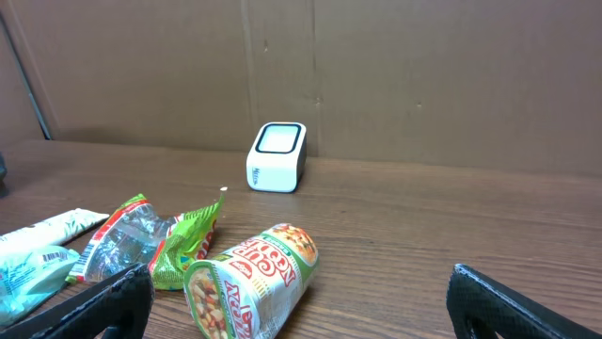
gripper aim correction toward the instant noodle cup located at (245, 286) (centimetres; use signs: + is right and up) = (-4.0, -10.6)
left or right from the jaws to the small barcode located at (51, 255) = left
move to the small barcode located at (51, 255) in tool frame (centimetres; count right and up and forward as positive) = (-28.4, -16.3, 19.9)
